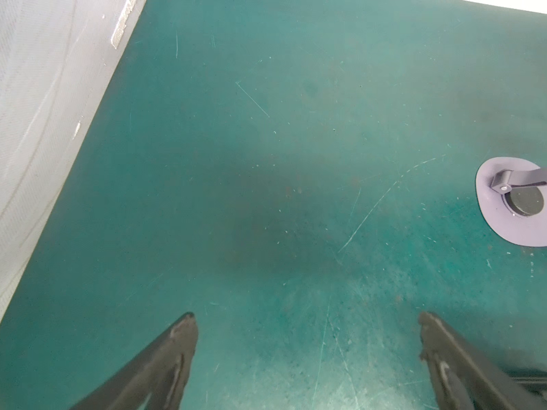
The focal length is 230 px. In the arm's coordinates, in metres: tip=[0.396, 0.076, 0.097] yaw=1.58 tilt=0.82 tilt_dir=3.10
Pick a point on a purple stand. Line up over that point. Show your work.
Purple stand: at (538, 229)
Going straight down, the gripper lands at: (299, 311)
Gap right in the picture ≈ 0.219 m
Gap up in the picture ≈ 0.060 m
Picture right, in the arm's axes = (cos(yaw), sin(yaw)) = (cos(1.58), sin(1.58)) = (-0.009, 1.000)
Picture up, in the arm's axes = (-sin(yaw), cos(yaw)) = (-1.000, -0.009)
Move = gap right × picture right + gap up × picture up = 0.219 × (-0.009, 1.000) + 0.060 × (-1.000, -0.009) = (-0.062, 0.218) m
Goal = tip + move = (0.396, 0.076) + (-0.062, 0.218) = (0.334, 0.294) m
Length of the move = √((-0.062)² + 0.218²) = 0.227 m
Lined up before the move (within 0.02 m)? 0.227 ≥ 0.02, so no
